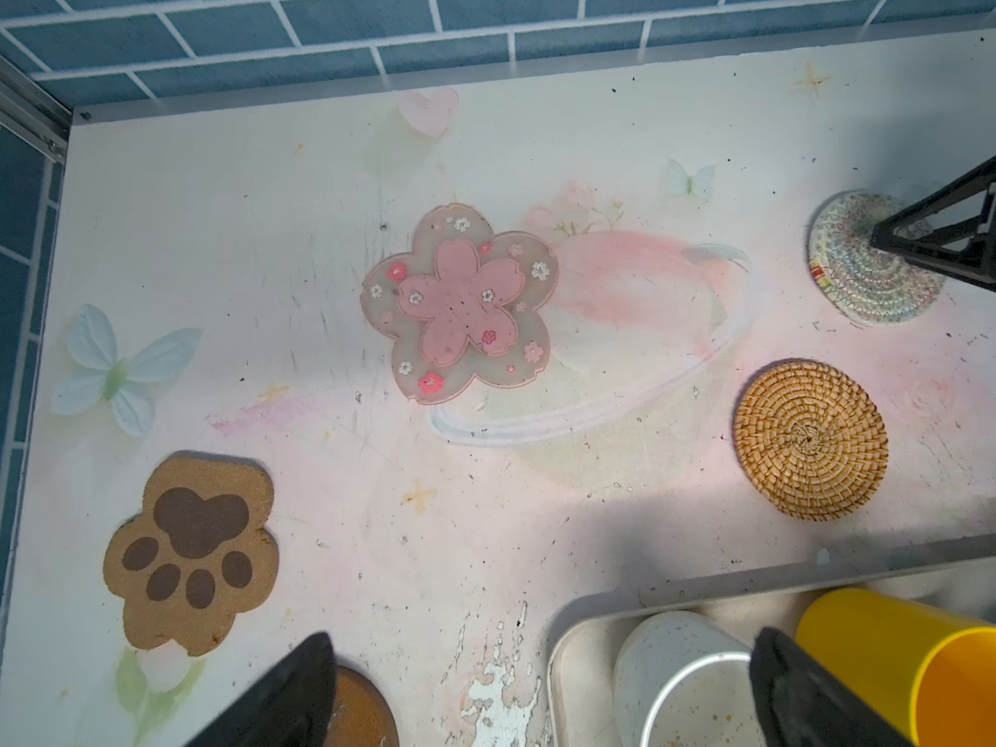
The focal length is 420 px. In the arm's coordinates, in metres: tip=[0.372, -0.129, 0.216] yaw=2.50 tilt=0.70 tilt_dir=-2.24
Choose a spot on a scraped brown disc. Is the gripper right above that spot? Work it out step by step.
Scraped brown disc: at (361, 722)
Where the gripper would land: (538, 541)
Gap right in the picture ~ -0.112 m
Gap up in the picture ~ -0.100 m
Picture right, in the arm's axes = (cos(yaw), sin(yaw)) = (cos(2.50), sin(2.50)) = (-0.801, 0.598)
Picture up, in the arm's axes = (-sin(yaw), cos(yaw)) = (-0.598, -0.801)
Move = gap right * picture right + gap up * picture up = -0.112 * (-0.801, 0.598) + (-0.100) * (-0.598, -0.801) = (0.150, 0.013) m
New position = tip + move = (0.372, -0.129) + (0.150, 0.013) = (0.522, -0.116) m
Distance to move = sqrt(0.150**2 + 0.013**2) = 0.151 m
Lined up (within 0.02 m)? 0.151 >= 0.02, so no
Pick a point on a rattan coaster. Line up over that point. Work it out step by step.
Rattan coaster: at (810, 440)
Where the gripper would land: (538, 541)
Gap right in the picture ~ 0.196 m
Gap up in the picture ~ 0.065 m
Picture right, in the arm's axes = (cos(yaw), sin(yaw)) = (cos(2.50), sin(2.50)) = (-0.801, 0.598)
Picture up, in the arm's axes = (-sin(yaw), cos(yaw)) = (-0.598, -0.801)
Move = gap right * picture right + gap up * picture up = 0.196 * (-0.801, 0.598) + 0.065 * (-0.598, -0.801) = (-0.196, 0.065) m
New position = tip + move = (0.372, -0.129) + (-0.196, 0.065) = (0.176, -0.064) m
Distance to move = sqrt((-0.196)**2 + 0.065**2) = 0.206 m
Already lined up (within 0.02 m)? 0.206 >= 0.02, so no
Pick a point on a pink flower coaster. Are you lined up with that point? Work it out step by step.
Pink flower coaster: at (453, 296)
Where the gripper would land: (538, 541)
Gap right in the picture ~ -0.067 m
Gap up in the picture ~ 0.171 m
Picture right, in the arm's axes = (cos(yaw), sin(yaw)) = (cos(2.50), sin(2.50)) = (-0.801, 0.598)
Picture up, in the arm's axes = (-sin(yaw), cos(yaw)) = (-0.598, -0.801)
Move = gap right * picture right + gap up * picture up = -0.067 * (-0.801, 0.598) + 0.171 * (-0.598, -0.801) = (-0.049, -0.177) m
New position = tip + move = (0.372, -0.129) + (-0.049, -0.177) = (0.323, -0.306) m
Distance to move = sqrt((-0.049)**2 + (-0.177)**2) = 0.184 m
Lined up (within 0.02 m)? 0.184 >= 0.02, so no
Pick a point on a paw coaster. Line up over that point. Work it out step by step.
Paw coaster: at (193, 556)
Where the gripper would land: (538, 541)
Gap right in the picture ~ -0.240 m
Gap up in the picture ~ -0.007 m
Picture right, in the arm's axes = (cos(yaw), sin(yaw)) = (cos(2.50), sin(2.50)) = (-0.801, 0.598)
Picture up, in the arm's axes = (-sin(yaw), cos(yaw)) = (-0.598, -0.801)
Move = gap right * picture right + gap up * picture up = -0.240 * (-0.801, 0.598) + (-0.007) * (-0.598, -0.801) = (0.196, -0.138) m
New position = tip + move = (0.372, -0.129) + (0.196, -0.138) = (0.568, -0.267) m
Distance to move = sqrt(0.196**2 + (-0.138)**2) = 0.240 m
Already lined up (within 0.02 m)? 0.240 >= 0.02, so no
